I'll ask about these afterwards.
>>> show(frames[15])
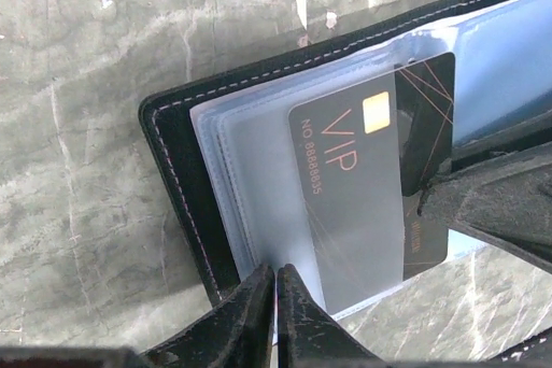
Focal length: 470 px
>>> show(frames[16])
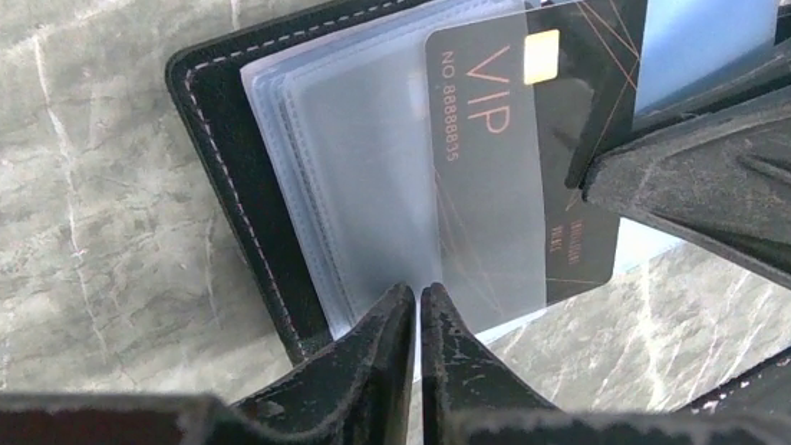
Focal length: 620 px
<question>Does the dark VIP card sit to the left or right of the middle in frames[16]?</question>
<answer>Right.</answer>
